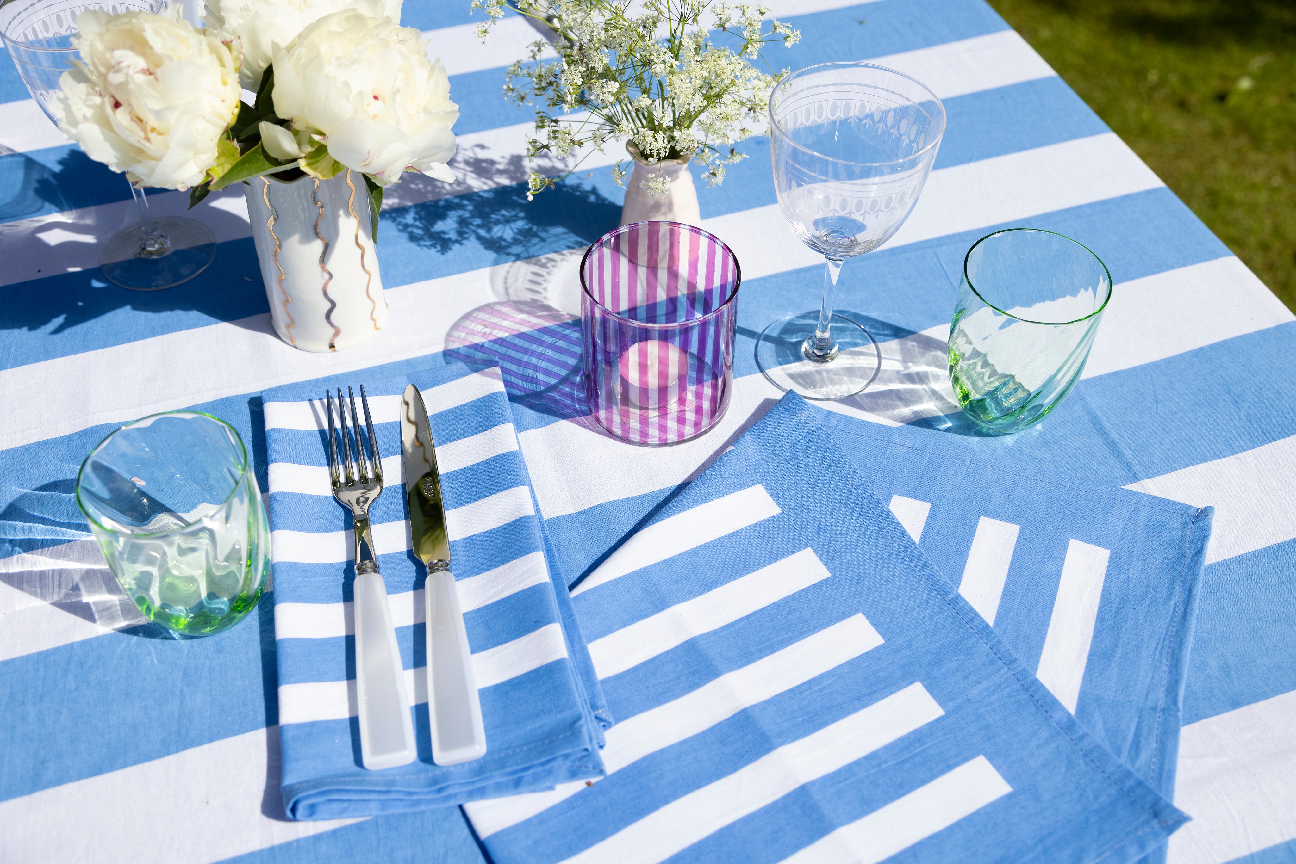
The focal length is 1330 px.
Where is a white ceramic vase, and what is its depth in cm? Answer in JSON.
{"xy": [318, 259], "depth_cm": 69.9}
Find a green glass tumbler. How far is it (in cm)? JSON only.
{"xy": [180, 520], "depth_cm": 63.9}
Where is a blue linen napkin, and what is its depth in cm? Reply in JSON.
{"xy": [491, 601], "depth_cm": 61.3}
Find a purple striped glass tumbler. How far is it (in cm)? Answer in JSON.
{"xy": [658, 330], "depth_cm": 71.0}
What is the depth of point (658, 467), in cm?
69.9
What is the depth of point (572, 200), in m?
0.843
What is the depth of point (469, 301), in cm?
77.9
